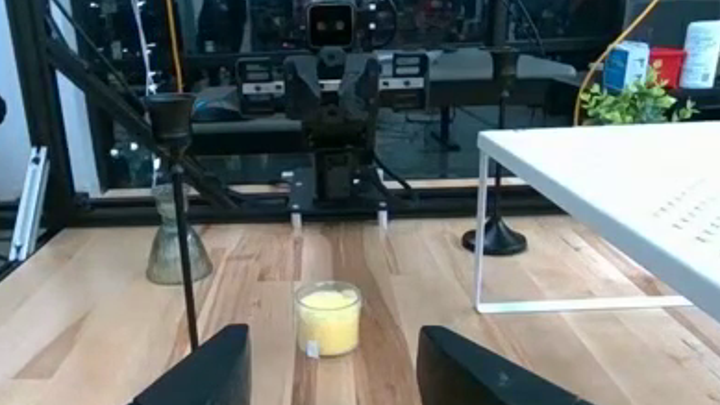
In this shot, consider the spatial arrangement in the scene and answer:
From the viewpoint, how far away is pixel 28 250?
671 mm

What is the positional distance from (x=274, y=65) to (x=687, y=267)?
0.434 metres

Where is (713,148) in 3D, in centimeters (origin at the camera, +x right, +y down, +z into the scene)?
(22.9, -3.4, 42.4)

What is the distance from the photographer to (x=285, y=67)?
569 mm

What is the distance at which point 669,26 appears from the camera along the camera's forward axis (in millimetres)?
2355

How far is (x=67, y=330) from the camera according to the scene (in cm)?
49.1

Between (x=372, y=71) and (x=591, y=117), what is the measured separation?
29.7 centimetres

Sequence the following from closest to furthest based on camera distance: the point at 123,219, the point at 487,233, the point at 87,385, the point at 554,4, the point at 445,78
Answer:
the point at 87,385 < the point at 487,233 < the point at 123,219 < the point at 445,78 < the point at 554,4

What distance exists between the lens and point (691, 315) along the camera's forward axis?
0.525m

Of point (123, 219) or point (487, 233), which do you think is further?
point (123, 219)

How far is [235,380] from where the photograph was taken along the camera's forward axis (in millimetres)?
83

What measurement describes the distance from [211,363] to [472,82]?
106.7 centimetres

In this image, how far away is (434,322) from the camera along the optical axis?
51.3cm

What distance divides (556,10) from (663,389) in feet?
8.347

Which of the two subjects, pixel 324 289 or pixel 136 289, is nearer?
pixel 324 289

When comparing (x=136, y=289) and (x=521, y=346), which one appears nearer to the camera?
(x=521, y=346)

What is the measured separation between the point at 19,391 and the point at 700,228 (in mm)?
432

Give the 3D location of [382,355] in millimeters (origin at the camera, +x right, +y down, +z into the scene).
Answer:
(17, 118, 459)

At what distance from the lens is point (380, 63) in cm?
58.0

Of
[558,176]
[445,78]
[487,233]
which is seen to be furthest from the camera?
[445,78]

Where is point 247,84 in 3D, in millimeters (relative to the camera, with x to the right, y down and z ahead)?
(-112, -116, 591)

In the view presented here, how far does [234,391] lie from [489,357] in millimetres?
38

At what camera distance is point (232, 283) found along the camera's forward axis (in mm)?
584
